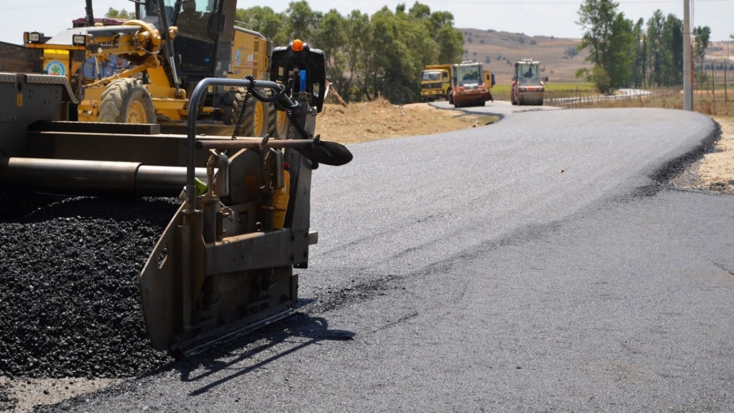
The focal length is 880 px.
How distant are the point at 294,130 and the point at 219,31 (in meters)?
7.44

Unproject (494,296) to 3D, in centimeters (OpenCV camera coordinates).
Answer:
(91, 65, 628)

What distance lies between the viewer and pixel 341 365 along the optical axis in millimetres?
4543

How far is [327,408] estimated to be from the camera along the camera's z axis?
3.93m

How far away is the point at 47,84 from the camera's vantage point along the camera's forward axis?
6270 millimetres

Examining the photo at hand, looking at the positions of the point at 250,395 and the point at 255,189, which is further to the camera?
the point at 255,189

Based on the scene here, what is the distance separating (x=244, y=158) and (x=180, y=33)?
7775 millimetres

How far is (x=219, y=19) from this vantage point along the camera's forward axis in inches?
497

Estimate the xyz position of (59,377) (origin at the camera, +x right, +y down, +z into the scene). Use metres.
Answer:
(-1.47, 0.82, 4.21)

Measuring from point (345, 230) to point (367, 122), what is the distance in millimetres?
16921

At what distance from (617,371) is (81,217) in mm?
3272

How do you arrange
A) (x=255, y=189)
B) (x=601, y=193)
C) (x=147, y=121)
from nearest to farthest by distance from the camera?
(x=255, y=189), (x=147, y=121), (x=601, y=193)

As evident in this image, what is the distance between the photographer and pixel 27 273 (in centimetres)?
477

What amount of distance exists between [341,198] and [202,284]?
256 inches

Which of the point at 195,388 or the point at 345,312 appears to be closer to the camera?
the point at 195,388

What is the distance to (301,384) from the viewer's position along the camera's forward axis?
422 cm

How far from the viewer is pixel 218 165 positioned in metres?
4.54

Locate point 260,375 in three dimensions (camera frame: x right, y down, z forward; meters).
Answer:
(-0.53, 0.83, 4.32)

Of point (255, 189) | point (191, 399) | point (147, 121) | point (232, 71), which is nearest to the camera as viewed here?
point (191, 399)

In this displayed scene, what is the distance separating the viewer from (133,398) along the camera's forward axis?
3934mm

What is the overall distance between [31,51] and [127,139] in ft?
19.3

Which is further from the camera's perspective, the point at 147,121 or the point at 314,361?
the point at 147,121

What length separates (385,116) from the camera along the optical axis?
1102 inches
